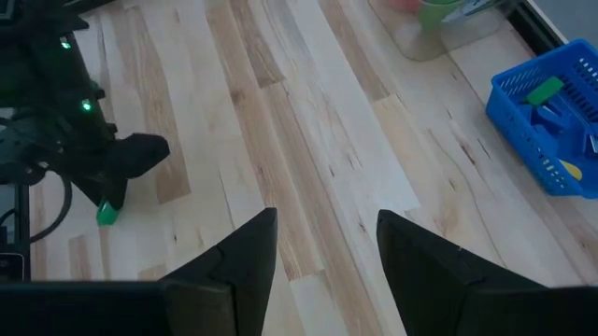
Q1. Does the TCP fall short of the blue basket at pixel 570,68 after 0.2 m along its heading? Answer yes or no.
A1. Yes.

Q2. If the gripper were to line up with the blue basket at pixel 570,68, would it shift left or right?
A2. Right.

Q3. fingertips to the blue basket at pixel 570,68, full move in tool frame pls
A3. Right: 0.302 m, then up: 0.042 m, then forward: 0.273 m.

